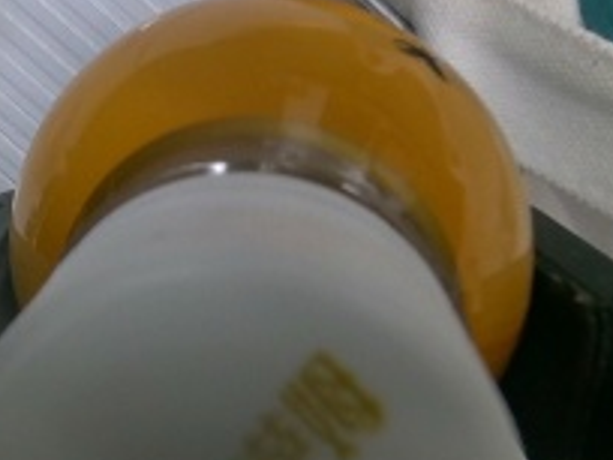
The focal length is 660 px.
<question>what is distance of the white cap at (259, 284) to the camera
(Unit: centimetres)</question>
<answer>5.4 centimetres</answer>
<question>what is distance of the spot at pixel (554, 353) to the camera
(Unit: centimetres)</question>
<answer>8.6 centimetres</answer>
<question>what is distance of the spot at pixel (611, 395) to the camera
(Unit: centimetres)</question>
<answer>8.1 centimetres</answer>
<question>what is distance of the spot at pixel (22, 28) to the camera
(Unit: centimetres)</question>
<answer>18.7 centimetres</answer>
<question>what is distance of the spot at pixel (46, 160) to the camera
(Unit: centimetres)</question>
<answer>7.6 centimetres</answer>
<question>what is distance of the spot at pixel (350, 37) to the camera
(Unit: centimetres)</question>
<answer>7.6 centimetres</answer>
